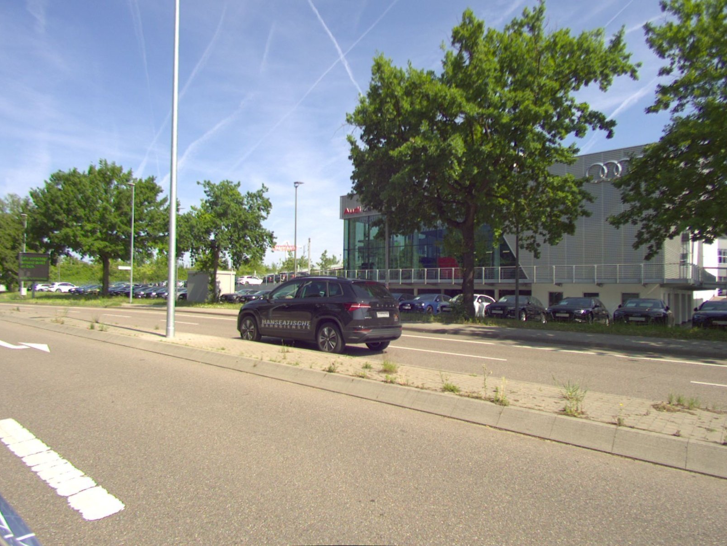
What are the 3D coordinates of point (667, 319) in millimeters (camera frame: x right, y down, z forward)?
(10461, 1556, 15982)

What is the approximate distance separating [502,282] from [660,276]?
33.9ft

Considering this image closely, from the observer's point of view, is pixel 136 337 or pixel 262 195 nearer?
pixel 136 337

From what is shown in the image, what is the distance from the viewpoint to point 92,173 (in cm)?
4539

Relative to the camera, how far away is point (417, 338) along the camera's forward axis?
813cm

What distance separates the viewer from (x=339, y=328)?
8870 mm

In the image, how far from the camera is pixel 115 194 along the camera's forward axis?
4582cm

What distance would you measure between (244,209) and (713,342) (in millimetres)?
29626

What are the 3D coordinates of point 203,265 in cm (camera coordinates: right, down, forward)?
(-1173, -58, 3273)

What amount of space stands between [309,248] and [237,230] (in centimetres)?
3896

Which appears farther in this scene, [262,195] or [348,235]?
[348,235]

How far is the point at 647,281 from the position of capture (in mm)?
30085

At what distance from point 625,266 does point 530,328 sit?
65.3 feet

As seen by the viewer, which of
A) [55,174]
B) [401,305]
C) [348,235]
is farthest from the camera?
[348,235]

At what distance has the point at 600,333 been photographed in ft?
49.2

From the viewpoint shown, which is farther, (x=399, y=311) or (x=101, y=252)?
(x=101, y=252)

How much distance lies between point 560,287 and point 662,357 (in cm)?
2563

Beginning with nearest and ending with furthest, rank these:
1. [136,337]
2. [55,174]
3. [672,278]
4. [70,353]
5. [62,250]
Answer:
[70,353] → [136,337] → [672,278] → [55,174] → [62,250]

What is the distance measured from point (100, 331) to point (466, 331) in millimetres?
11183

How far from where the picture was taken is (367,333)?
840 cm

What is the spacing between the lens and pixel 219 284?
38008 millimetres

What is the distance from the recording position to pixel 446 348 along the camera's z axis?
441 inches

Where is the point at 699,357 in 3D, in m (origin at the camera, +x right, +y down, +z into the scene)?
(7.83, 1.92, 10.85)
